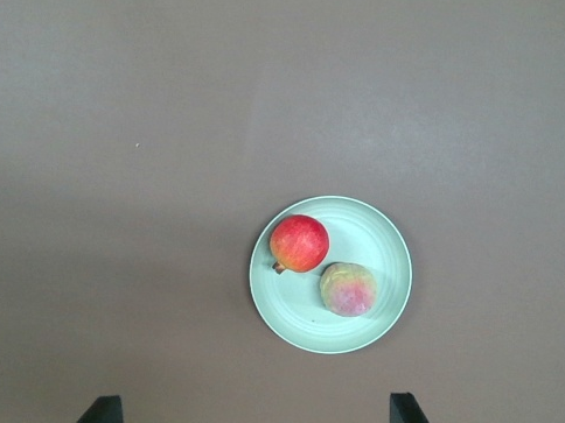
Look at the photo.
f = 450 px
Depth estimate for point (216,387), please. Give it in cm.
67.2cm

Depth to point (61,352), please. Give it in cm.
68.1cm

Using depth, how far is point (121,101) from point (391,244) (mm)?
429mm

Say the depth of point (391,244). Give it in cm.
63.2cm

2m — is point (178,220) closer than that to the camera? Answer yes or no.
Yes

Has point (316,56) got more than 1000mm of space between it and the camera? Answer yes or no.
No

